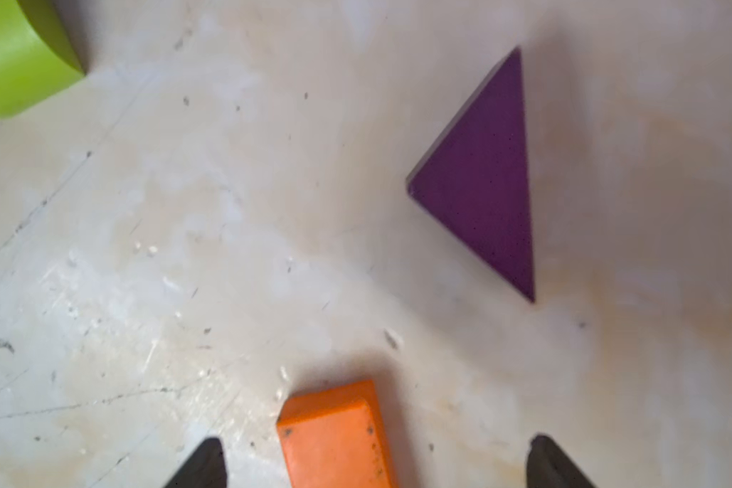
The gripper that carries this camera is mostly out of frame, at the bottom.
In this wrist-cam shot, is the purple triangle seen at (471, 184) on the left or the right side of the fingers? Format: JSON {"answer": "right"}
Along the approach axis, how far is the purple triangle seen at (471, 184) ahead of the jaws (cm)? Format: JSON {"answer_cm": 4.1}
